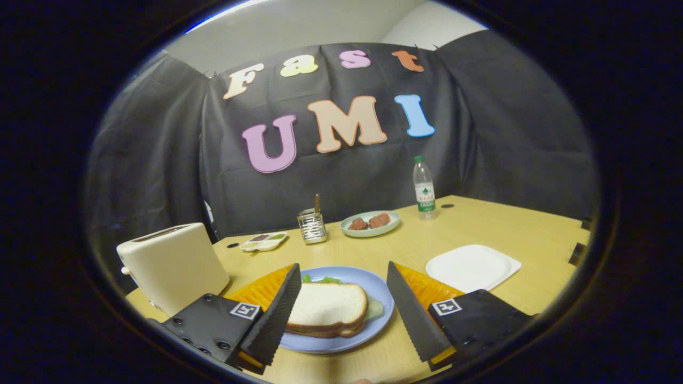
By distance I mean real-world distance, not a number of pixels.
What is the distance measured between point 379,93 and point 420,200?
74.8cm

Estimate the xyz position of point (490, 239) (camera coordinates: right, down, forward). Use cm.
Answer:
(33.3, 10.7, 29.0)

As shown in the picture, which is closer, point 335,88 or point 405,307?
point 405,307

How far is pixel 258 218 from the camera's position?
85.5 cm

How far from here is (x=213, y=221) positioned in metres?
0.80

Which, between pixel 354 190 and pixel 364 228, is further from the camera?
pixel 354 190

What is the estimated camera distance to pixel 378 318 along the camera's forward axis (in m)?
0.15

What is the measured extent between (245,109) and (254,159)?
405mm

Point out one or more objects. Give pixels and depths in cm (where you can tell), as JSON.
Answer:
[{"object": "table", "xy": [507, 224]}, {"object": "water bottle", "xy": [425, 189]}, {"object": "blue plate", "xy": [373, 333]}, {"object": "pale green plate", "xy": [371, 224], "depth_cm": 57.4}, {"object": "small divided dish", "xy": [264, 241], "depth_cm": 55.7}, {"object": "cream toaster", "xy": [173, 264]}]

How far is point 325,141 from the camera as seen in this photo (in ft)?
2.75

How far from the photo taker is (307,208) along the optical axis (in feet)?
2.85

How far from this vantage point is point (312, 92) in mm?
804

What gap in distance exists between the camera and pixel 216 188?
0.82m

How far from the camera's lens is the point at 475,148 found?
0.81 meters

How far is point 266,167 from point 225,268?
0.64m

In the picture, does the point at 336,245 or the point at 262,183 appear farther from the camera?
the point at 262,183

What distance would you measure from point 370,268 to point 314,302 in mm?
172

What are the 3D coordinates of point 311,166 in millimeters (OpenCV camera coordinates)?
(-171, -185, 851)
